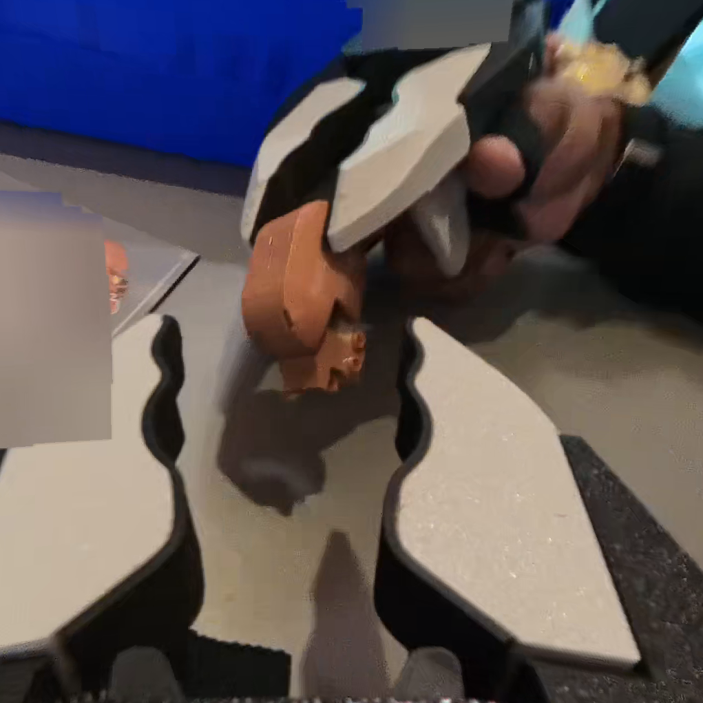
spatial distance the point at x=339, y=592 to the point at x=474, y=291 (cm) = 15.8
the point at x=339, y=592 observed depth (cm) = 17.7
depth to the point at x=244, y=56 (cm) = 27.7
